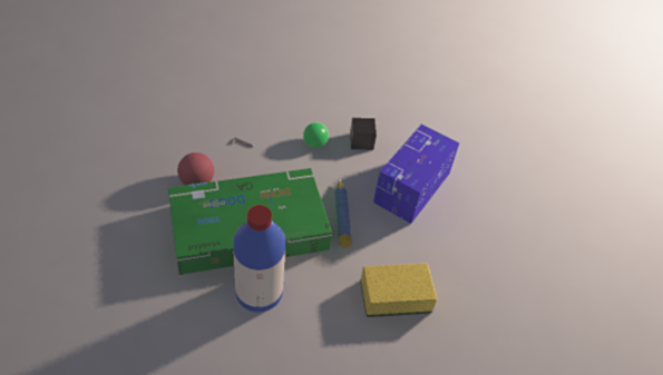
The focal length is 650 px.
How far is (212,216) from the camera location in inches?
36.63

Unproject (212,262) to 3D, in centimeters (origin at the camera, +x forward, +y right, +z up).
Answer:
(91.0, -16.6, -10.4)

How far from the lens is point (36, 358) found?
81.9 cm

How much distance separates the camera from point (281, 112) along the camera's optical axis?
3.752 ft

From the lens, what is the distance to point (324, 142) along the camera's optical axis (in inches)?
42.46

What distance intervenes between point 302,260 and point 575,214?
44.6cm

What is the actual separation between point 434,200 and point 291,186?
233mm

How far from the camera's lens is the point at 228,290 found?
906mm

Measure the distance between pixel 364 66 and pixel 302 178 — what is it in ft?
1.162

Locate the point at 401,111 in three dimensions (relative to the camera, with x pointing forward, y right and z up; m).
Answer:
(1.171, 0.126, 0.136)

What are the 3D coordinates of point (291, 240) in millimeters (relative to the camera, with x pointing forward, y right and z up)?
(920, -57, -75)

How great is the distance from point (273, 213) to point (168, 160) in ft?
0.734

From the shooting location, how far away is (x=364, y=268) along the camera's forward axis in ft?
2.972

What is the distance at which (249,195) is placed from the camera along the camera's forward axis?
961mm

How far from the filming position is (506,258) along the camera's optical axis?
3.222 ft

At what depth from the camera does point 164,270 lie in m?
0.917

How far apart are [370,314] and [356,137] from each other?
0.315 meters

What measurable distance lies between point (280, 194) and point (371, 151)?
208 mm
